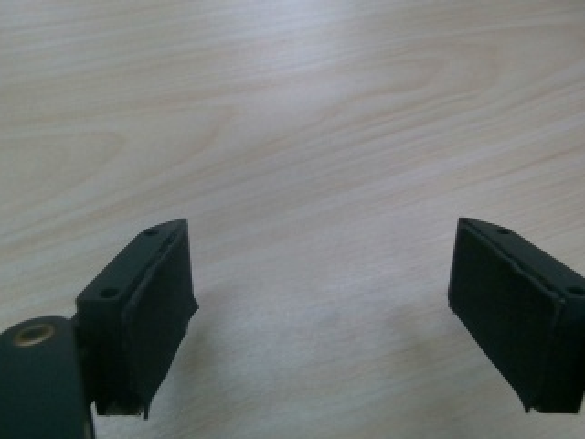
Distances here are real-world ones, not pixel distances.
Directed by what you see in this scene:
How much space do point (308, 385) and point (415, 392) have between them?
0.030 meters

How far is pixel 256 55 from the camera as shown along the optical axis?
0.572 feet

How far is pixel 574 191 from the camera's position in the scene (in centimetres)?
14.6

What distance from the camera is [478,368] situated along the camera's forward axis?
0.115 meters

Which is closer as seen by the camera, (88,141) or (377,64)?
(88,141)

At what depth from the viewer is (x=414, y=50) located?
0.591 feet

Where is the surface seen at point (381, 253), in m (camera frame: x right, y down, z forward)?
(0.029, 0.011, 0.131)

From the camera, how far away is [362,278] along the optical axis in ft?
0.414

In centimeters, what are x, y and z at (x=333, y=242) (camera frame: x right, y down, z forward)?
(1.4, 0.8, 13.2)

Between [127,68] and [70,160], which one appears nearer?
[70,160]

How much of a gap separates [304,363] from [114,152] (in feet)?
0.330

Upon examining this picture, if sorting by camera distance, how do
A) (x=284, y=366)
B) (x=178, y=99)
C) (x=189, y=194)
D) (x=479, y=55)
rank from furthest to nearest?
(x=479, y=55) > (x=178, y=99) > (x=189, y=194) > (x=284, y=366)

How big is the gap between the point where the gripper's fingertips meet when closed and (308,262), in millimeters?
16

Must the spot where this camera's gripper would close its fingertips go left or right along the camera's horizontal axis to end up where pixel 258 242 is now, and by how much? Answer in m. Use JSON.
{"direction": "left", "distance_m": 0.018}

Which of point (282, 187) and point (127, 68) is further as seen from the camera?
point (127, 68)

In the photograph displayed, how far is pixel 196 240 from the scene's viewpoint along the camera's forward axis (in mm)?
131

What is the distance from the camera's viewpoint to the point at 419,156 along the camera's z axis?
15.1 cm

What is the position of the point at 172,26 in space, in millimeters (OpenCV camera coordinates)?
(-55, -89, 181)

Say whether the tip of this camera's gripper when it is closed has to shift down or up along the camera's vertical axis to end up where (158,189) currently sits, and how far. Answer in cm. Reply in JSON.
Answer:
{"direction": "up", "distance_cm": 1.8}

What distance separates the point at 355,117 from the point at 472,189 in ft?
0.170

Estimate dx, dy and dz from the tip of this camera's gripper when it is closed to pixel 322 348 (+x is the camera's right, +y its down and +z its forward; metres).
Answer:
(0.002, 0.030, 0.002)

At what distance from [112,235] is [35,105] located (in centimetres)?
7.1

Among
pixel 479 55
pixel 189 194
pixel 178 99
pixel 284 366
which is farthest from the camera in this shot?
pixel 479 55

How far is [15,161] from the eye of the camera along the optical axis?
141mm

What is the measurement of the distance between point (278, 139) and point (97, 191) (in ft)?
0.222

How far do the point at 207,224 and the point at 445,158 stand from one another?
0.091 metres

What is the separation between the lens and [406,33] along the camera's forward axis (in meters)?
0.186
